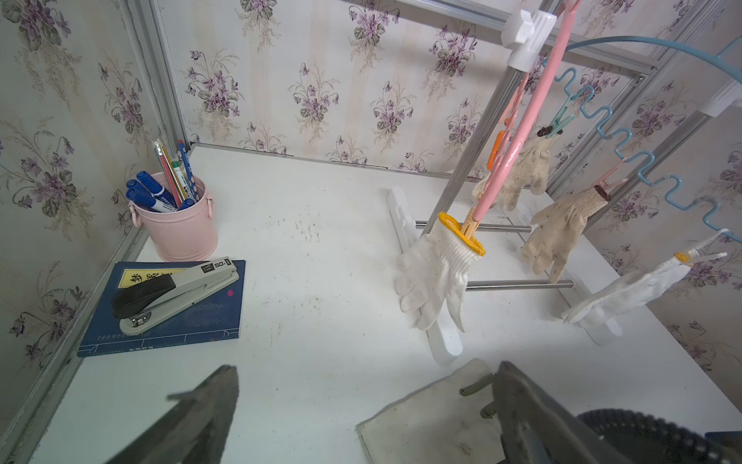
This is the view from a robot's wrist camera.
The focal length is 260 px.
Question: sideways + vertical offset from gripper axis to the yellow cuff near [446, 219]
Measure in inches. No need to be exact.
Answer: 4in to the right, then 2in down.

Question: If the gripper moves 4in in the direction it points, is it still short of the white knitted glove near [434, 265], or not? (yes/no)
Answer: Yes.

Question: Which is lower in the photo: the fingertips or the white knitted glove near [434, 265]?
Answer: The fingertips.

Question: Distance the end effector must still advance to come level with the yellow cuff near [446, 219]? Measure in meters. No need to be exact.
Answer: 0.25m.

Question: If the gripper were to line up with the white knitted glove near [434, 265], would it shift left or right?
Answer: Right.

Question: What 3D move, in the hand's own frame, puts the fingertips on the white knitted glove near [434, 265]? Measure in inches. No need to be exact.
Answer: 4in to the right, then 5in down, then 10in forward.

